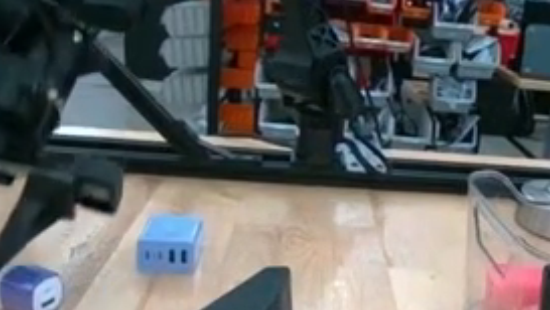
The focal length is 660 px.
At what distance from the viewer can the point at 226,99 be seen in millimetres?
2905

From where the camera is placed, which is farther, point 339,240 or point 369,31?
point 369,31

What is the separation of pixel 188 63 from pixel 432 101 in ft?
3.589

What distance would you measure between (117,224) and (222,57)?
89.30 inches

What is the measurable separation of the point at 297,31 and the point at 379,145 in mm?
183

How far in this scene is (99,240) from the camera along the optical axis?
583 mm

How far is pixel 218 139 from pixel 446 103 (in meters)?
1.633

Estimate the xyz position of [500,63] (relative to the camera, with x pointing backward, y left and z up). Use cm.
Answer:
(-231.6, -82.8, 33.7)

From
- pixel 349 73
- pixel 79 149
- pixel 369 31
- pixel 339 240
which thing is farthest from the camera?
pixel 369 31

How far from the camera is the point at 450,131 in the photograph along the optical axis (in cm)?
241.1

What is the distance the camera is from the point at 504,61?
232.7 centimetres

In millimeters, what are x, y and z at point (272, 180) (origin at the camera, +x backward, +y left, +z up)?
(-757, 0, -29)

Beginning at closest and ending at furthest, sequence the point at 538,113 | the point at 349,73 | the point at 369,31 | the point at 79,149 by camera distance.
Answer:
1. the point at 349,73
2. the point at 79,149
3. the point at 369,31
4. the point at 538,113

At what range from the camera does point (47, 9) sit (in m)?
0.508

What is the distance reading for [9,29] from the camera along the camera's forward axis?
0.483 metres

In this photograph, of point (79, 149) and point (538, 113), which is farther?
point (538, 113)

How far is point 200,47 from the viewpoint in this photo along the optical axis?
2839mm

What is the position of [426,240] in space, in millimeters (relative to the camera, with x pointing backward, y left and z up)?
(-618, -148, -83)

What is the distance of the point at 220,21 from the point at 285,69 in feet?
6.908

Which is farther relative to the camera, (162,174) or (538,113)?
(538,113)

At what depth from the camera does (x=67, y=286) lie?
1.647 ft

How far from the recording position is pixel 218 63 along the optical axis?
2.833 m

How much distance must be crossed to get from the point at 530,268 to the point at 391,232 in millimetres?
230
